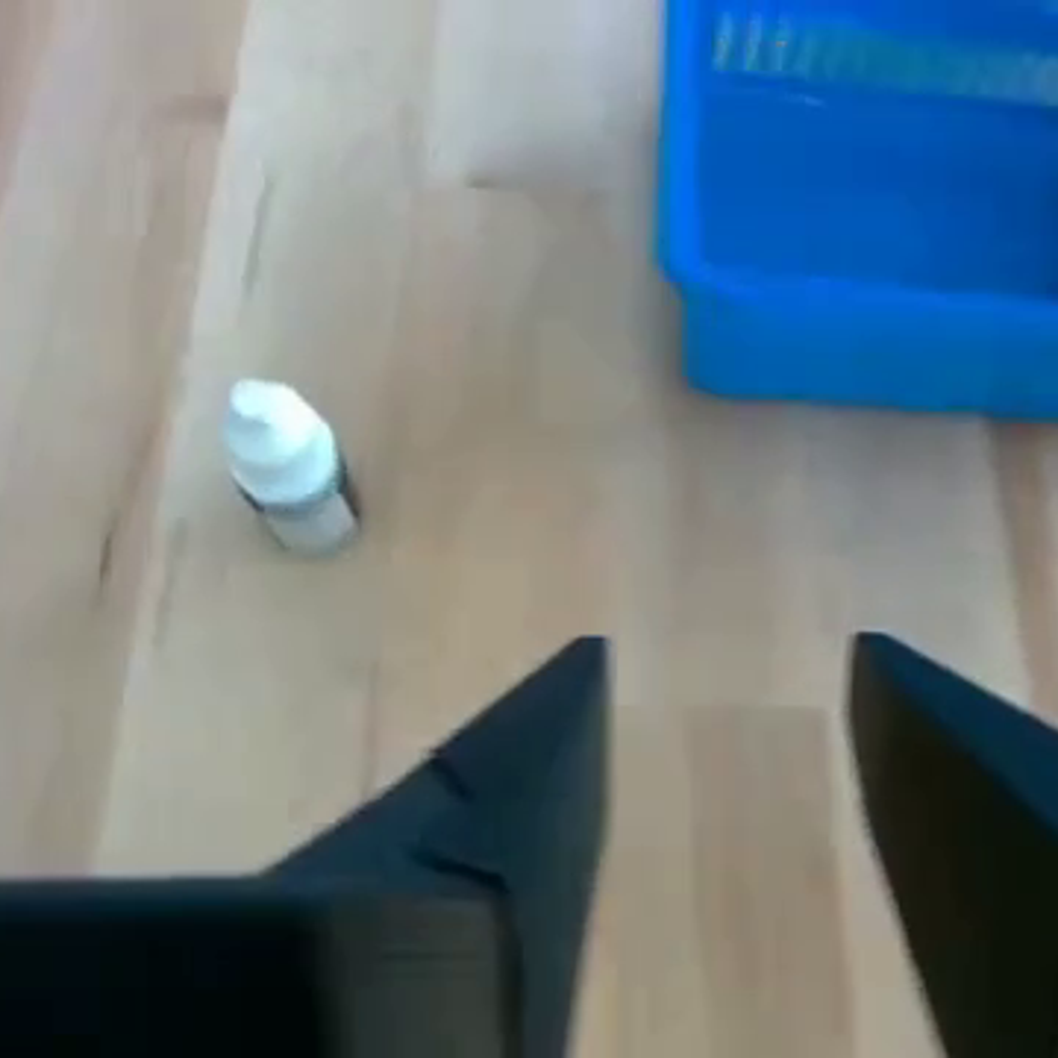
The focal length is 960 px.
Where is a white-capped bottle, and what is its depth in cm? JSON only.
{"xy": [289, 468], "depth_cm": 15.6}
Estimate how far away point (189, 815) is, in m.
0.17
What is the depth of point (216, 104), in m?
0.22
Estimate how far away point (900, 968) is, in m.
0.18
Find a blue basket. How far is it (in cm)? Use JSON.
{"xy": [883, 121], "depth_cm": 24.5}
